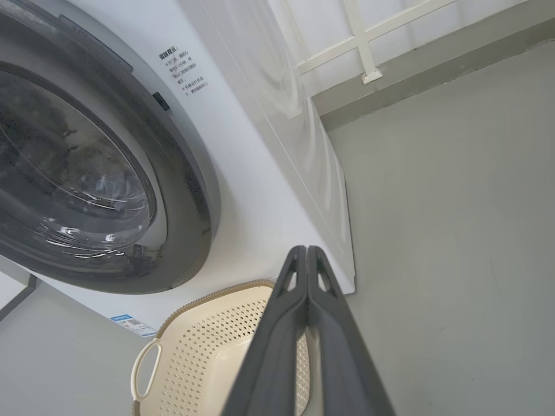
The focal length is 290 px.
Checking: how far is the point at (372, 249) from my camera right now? Somewhere near 556 millimeters.
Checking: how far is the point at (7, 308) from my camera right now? Somewhere near 1275 millimeters.
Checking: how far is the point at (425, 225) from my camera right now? Somewhere near 530 millimeters.
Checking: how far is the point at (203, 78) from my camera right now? Somewhere near 286 millimeters.
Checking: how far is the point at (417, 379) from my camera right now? Somewhere near 357 millimeters.
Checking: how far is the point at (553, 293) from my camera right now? Somewhere near 335 millimeters.
